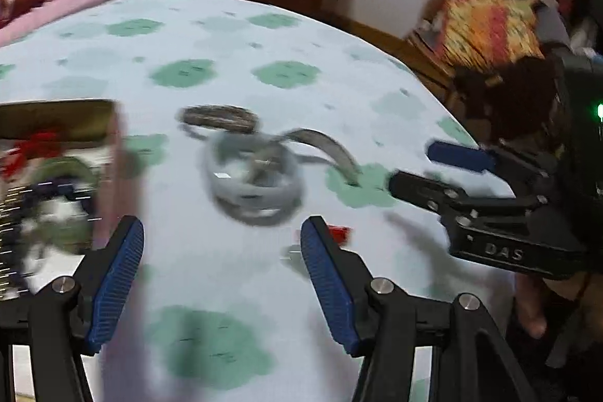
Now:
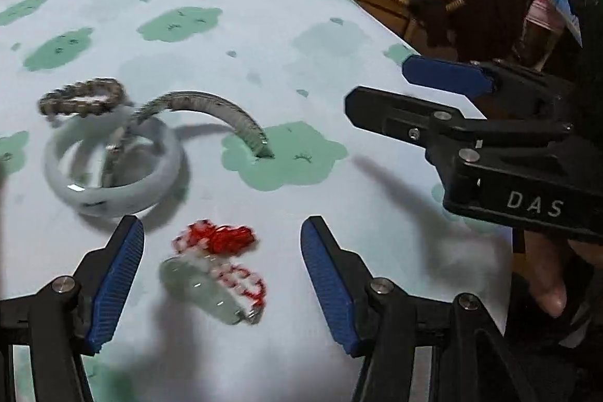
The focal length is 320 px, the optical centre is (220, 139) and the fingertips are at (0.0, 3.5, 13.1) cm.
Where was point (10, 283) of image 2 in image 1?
[154, 255]
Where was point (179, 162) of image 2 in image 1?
[299, 179]
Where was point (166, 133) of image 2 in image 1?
[289, 157]
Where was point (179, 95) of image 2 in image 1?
[304, 132]
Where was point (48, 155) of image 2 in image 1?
[207, 157]
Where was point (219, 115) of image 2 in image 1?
[327, 151]
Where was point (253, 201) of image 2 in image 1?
[346, 214]
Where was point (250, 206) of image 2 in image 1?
[344, 216]
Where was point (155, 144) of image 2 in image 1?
[279, 164]
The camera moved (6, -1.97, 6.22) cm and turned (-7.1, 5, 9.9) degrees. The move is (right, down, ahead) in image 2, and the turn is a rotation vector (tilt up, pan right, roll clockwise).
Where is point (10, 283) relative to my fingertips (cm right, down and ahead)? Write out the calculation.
Same point in image 1: (154, 255)
Lens distortion: too large to triangulate
Depth ≈ 12.5 cm
Right of the camera ≈ -10.7 cm
Down from the camera ≈ 7.4 cm
Offset = (right, down, depth) − fingertips = (-10.7, 7.4, 12.5) − (0.0, 3.5, 13.1) = (-10.7, 3.9, -0.6) cm
If I closed now, would that point be between the fingertips? no
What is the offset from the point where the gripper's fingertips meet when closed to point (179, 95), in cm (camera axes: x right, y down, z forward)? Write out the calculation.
Same point in image 1: (304, 132)
Lens distortion: small
Corrected for the turn = (304, 132) rotated by (7.1, -5, -9.9) degrees = (270, 81)
Shift in x = 270 − 179 = 91 px
Pixels from centre = 270 − 220 = 50 px
Depth = (focal length × move right − pixels from centre × move ahead) ÷ shift = (320 × 6 − 50 × 6.22) ÷ 91 = (1920 − 311) ÷ 91 = 1609 ÷ 91 = 17.7 cm
Right of the camera = (x − centre x) × depth ÷ focal length = (179 − 220) × 17.7 ÷ 320 = -2.3 cm
Down from the camera = (y − centre y) × depth ÷ focal length = (95 − 139) × 17.7 ÷ 320 = -2.4 cm
Offset = (right, down, depth) − fingertips = (-2.3, -2.4, 17.7) − (0.0, 3.5, 13.1) = (-2.3, -5.9, 4.6) cm
If I closed now, would that point be between the fingertips? no
